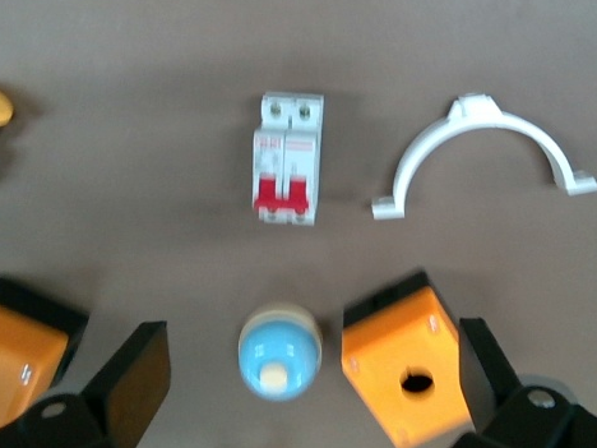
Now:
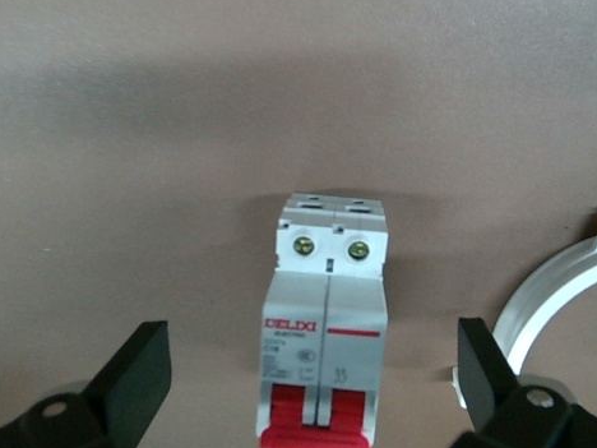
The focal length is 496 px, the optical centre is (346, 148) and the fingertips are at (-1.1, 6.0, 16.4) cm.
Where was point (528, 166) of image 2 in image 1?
[409, 73]
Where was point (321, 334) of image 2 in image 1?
[283, 146]
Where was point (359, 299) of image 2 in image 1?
[303, 133]
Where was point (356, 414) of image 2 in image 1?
[302, 190]
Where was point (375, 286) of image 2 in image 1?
[313, 129]
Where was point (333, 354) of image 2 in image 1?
[290, 156]
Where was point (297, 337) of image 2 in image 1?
[271, 148]
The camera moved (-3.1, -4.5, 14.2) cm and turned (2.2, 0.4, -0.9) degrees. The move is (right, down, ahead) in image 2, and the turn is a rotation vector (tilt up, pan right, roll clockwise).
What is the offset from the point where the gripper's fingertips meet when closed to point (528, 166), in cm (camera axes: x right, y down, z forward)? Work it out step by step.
Match in image 1: (409, 73)
Lens distortion: small
With the camera's turn undone = (409, 73) rotated by (-2.2, -0.4, 0.9) degrees = (406, 93)
Disparity in x = 406 − 528 = -122 px
Pixels from centre = 406 − 346 = 60 px
Depth = (focal length × move right − pixels from centre × move ahead) / disparity = (496 × (-3.1) − 60 × 14.2) / (-122) = (-1537.6 − 852) / (-122) = -2389.6 / (-122) = 19.6 cm
Right of the camera = (x − centre x) × depth / focal length = (528 − 346) × 19.6 / 496 = 7.2 cm
Down from the camera = (y − centre y) × depth / focal length = (166 − 148) × 19.6 / 496 = 0.7 cm
From the fingertips = (right, down, depth) − fingertips = (7.2, 0.7, 19.6) − (-1.1, 6.0, 16.4) = (8.3, -5.3, 3.2) cm
Between the fingers? no
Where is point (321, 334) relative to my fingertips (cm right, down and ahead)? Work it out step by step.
Match in image 1: (283, 146)
Lens distortion: small
With the camera's turn undone = (283, 146) rotated by (-2.2, -0.4, 0.9) degrees = (279, 164)
Disparity in y = 164 − 334 = -170 px
Pixels from centre = 164 − 148 = 16 px
Depth = (focal length × move down − pixels from centre × move ahead) / disparity = (496 × (-4.5) − 16 × 14.2) / (-170) = (-2232 − 227.2) / (-170) = -2459.2 / (-170) = 14.5 cm
Right of the camera = (x − centre x) × depth / focal length = (321 − 346) × 14.5 / 496 = -0.7 cm
Down from the camera = (y − centre y) × depth / focal length = (334 − 148) × 14.5 / 496 = 5.4 cm
From the fingertips = (right, down, depth) − fingertips = (-0.7, 5.4, 14.5) − (-1.1, 6.0, 16.4) = (0.4, -0.6, -1.9) cm
Between the fingers? yes
